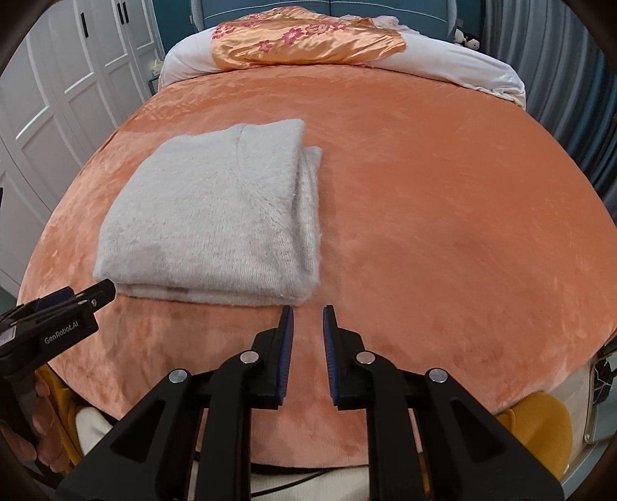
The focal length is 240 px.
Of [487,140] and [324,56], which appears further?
[324,56]

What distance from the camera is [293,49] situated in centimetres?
64.6

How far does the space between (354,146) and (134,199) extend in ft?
1.049

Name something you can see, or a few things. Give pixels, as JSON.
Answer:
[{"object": "white duvet", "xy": [463, 66]}, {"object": "orange floral satin cover", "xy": [309, 42]}]

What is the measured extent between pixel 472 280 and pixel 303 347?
7.43 inches

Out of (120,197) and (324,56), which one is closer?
(120,197)

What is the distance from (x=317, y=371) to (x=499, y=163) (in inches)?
19.00

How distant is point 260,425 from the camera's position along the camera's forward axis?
0.154 meters

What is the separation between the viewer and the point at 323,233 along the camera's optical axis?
25.3cm

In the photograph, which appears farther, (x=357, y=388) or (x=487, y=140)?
(x=487, y=140)

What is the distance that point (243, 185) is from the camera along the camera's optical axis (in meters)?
0.214

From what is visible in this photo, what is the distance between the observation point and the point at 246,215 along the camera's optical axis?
7.80 inches

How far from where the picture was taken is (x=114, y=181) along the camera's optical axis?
14.03 inches

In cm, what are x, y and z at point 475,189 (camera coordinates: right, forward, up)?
(25.5, 28.7, 9.4)

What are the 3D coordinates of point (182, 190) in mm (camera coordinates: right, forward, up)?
(-129, 215, 62)

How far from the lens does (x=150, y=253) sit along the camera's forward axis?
186mm

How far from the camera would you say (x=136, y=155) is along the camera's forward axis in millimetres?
400

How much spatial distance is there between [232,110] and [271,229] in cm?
44.4
